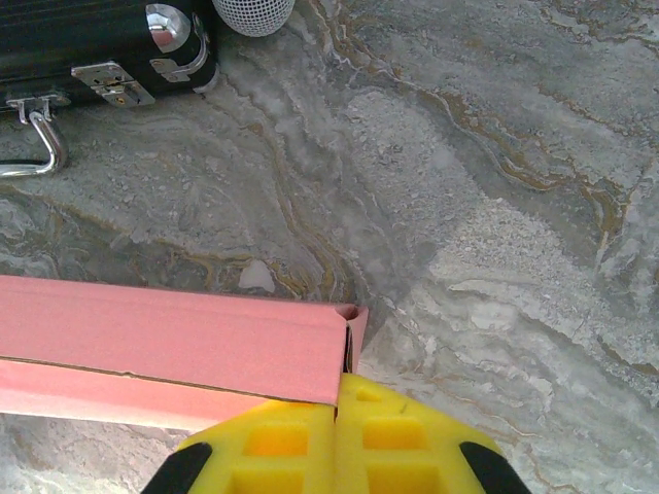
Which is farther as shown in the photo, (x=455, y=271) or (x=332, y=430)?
(x=455, y=271)

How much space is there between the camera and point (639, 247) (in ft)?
0.705

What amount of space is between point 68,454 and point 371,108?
0.270 metres

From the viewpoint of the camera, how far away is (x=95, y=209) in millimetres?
250

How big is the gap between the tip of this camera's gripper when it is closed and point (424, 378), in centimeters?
13.9

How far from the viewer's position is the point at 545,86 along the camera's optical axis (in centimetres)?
23.2

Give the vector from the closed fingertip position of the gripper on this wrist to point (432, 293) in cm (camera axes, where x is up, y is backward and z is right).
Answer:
(1.0, -13.0, 5.6)

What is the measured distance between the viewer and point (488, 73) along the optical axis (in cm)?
23.6

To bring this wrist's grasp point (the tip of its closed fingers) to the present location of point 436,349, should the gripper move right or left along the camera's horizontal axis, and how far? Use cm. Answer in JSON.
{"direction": "right", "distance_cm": 5.6}

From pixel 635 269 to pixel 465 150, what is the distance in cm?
11.1

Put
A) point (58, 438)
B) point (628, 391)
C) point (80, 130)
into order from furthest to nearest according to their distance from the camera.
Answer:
1. point (80, 130)
2. point (58, 438)
3. point (628, 391)

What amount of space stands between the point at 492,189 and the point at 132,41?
0.667 feet

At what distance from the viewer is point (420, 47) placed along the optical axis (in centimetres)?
24.3

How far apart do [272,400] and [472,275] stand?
0.562ft

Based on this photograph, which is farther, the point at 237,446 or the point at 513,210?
the point at 513,210

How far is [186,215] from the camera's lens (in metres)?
0.244

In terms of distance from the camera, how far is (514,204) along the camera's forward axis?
0.737ft

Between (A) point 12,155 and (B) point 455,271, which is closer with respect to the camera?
(B) point 455,271

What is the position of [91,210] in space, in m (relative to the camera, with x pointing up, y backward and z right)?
(0.023, -0.250, -0.151)

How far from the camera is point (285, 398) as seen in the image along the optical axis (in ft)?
0.258

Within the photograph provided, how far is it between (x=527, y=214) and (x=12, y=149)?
324 millimetres

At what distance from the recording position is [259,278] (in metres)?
0.234

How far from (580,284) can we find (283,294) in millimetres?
163

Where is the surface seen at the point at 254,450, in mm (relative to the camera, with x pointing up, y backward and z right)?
(-35, -69, -13)

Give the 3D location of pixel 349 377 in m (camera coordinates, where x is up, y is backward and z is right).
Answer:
(-0.029, -0.091, 0.004)

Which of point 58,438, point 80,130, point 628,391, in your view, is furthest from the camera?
point 80,130

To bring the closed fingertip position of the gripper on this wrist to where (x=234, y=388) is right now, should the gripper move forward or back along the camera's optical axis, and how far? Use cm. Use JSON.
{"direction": "back", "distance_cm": 1.7}
